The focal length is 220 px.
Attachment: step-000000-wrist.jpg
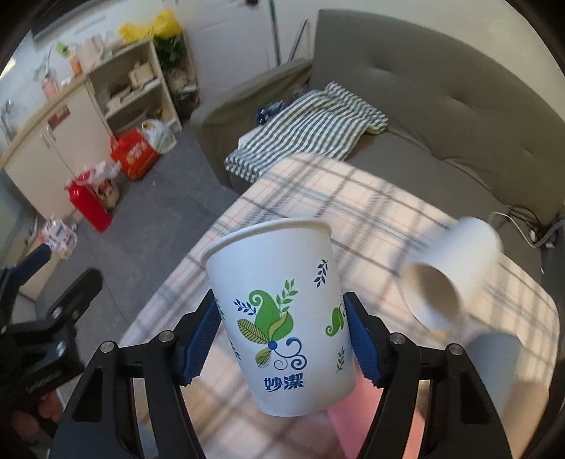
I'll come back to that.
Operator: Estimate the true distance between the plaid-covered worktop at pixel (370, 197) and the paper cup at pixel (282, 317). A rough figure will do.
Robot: The distance is about 207mm.
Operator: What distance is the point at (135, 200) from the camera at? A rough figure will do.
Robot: About 1015mm from the camera.
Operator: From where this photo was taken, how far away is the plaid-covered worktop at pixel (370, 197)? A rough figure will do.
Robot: Estimated at 238mm.
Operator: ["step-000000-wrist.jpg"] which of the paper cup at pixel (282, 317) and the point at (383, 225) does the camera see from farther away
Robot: The farther one is the point at (383, 225).
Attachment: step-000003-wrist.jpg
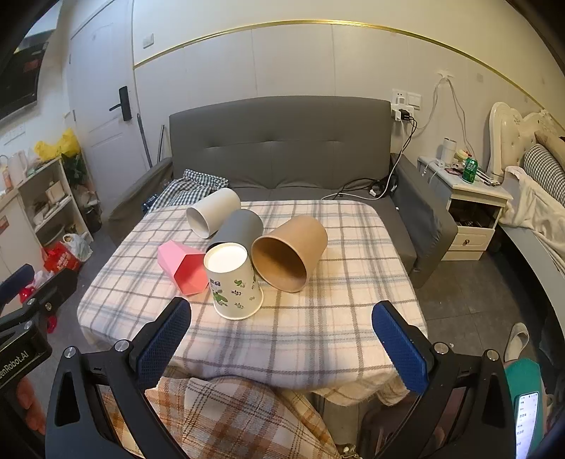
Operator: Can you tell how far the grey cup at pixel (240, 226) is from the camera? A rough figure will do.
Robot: Its depth is about 326mm.
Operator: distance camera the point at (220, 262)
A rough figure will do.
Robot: Somewhere near 241mm.
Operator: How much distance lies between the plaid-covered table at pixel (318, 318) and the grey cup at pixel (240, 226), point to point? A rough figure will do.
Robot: roughly 174mm
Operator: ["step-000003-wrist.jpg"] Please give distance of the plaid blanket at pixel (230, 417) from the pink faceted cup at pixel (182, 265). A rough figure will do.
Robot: I get 199mm.
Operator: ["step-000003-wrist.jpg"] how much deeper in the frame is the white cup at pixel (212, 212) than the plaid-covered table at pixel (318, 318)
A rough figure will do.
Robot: Depth difference is 130mm.
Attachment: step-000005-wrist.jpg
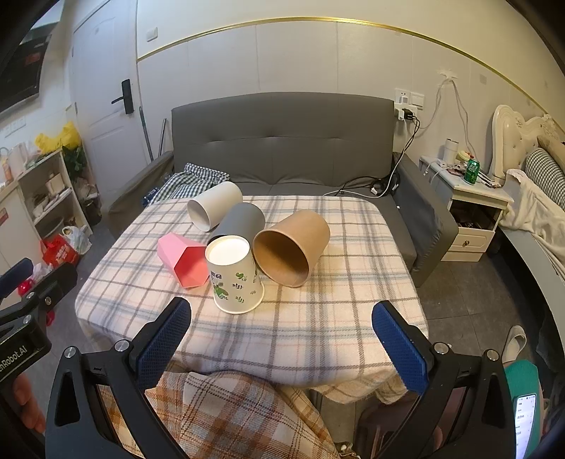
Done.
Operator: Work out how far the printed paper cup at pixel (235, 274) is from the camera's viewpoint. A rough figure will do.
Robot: The camera is 233mm from the printed paper cup at pixel (235, 274).
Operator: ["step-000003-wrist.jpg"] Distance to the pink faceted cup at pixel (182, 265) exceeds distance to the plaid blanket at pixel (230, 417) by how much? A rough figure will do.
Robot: My estimate is 131mm.
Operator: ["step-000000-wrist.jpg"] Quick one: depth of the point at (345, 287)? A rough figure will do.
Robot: 187mm, roughly.
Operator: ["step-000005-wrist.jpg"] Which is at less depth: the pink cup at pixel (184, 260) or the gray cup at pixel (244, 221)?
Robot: That would be the pink cup.
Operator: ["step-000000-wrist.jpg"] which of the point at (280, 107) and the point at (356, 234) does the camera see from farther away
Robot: The farther one is the point at (280, 107).
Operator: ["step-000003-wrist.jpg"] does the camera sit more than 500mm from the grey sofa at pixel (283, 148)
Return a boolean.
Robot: true
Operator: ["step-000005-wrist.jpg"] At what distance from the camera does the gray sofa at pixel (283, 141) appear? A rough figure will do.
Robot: The depth is 951mm.
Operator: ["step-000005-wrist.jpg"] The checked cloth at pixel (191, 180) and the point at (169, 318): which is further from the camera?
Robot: My answer is the checked cloth at pixel (191, 180).
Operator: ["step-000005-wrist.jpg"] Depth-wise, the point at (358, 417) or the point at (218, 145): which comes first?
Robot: Should be the point at (358, 417).
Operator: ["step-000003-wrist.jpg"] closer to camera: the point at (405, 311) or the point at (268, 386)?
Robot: The point at (268, 386) is the nearer one.
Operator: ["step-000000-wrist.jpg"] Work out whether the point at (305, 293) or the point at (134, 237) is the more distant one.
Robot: I think the point at (134, 237).
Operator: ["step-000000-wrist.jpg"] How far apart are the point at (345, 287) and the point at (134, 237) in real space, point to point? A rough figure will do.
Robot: Around 1043mm, point to point.
